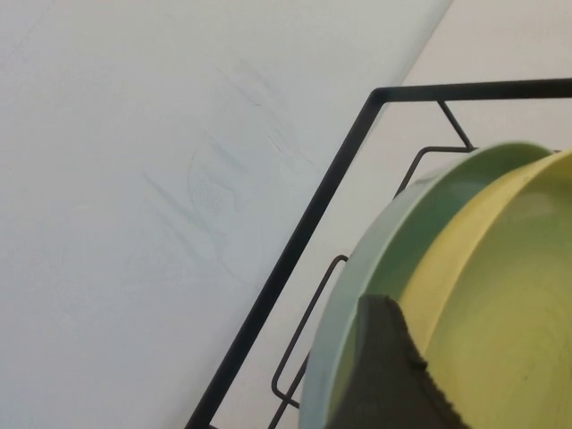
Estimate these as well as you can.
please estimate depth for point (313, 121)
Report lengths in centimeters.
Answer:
45.8
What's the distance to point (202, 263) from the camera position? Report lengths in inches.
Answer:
16.8
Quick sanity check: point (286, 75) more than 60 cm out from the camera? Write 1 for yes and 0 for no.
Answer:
0
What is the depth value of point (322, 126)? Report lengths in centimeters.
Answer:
46.3
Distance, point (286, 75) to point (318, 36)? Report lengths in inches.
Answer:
1.8
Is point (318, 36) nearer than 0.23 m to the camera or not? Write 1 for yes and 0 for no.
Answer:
0
